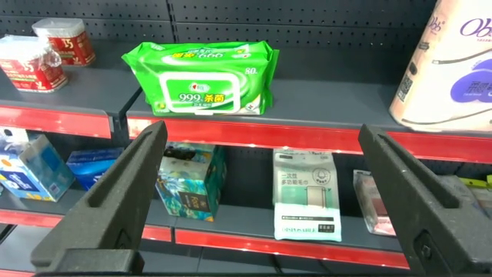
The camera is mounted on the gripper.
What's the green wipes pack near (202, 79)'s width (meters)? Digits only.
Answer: 0.103
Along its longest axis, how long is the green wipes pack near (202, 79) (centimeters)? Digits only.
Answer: 19.5
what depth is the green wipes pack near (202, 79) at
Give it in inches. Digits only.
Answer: 13.7
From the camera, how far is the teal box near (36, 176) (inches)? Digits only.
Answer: 25.8
